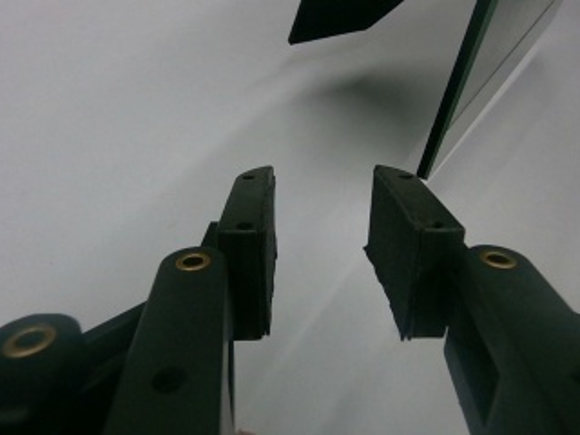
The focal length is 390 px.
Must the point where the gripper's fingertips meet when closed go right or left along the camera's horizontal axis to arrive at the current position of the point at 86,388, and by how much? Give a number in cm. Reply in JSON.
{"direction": "left", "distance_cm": 3.9}

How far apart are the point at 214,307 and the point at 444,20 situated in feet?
0.883

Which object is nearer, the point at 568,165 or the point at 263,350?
the point at 263,350

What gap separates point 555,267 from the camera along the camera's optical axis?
162 mm

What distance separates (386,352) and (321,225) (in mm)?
56

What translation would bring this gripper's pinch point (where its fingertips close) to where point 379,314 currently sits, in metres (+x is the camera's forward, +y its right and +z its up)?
(0.037, 0.026, -0.040)

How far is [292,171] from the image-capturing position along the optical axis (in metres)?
0.178

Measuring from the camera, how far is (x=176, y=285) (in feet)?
0.233

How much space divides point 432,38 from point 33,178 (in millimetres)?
234

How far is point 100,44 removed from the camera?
216 mm

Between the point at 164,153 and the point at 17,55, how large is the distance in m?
0.105

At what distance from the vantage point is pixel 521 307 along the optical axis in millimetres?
61

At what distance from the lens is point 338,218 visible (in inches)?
6.55

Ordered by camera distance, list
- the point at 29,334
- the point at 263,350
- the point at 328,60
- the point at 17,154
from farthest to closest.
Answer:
the point at 328,60
the point at 17,154
the point at 263,350
the point at 29,334

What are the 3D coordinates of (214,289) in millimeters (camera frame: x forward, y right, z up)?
(70, -13, -13)

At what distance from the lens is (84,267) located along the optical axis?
0.145 metres

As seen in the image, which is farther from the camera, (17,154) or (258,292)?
(17,154)

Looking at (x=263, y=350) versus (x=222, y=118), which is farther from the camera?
(x=222, y=118)

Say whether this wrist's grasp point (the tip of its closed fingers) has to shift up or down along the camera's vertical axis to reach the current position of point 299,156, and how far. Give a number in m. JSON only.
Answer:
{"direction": "up", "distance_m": 0.024}

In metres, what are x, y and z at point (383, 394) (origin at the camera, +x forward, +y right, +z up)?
(0.129, 0.031, -0.058)

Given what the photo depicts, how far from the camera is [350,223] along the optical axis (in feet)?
0.542

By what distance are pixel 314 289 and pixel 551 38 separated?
250 millimetres

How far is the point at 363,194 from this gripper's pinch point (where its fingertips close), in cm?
7.1

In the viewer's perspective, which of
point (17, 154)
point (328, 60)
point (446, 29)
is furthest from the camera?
point (446, 29)

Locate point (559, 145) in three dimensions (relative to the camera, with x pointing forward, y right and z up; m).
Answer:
(0.203, 0.142, 0.038)

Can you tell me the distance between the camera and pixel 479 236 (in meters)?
0.167
